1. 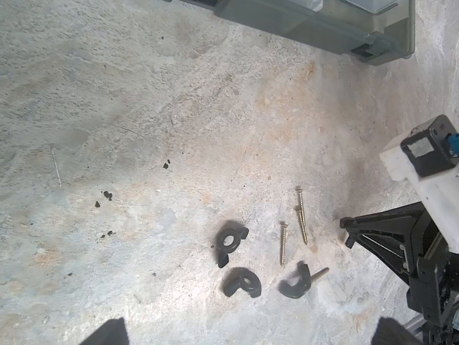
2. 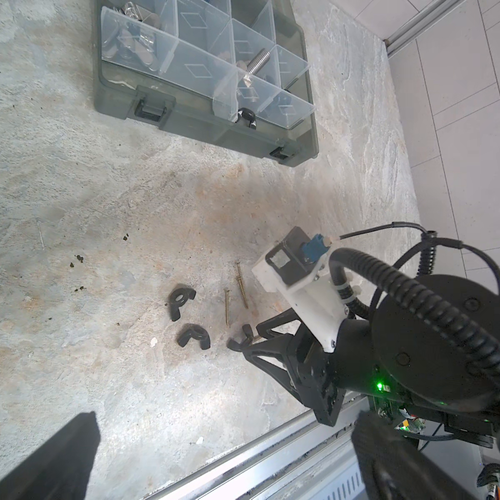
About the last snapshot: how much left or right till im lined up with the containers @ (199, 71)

2.6 centimetres left

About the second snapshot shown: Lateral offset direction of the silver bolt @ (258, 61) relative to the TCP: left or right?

right

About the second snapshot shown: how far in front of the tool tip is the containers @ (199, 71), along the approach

around 32.8 centimetres

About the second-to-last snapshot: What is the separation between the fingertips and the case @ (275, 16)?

around 22.6 centimetres

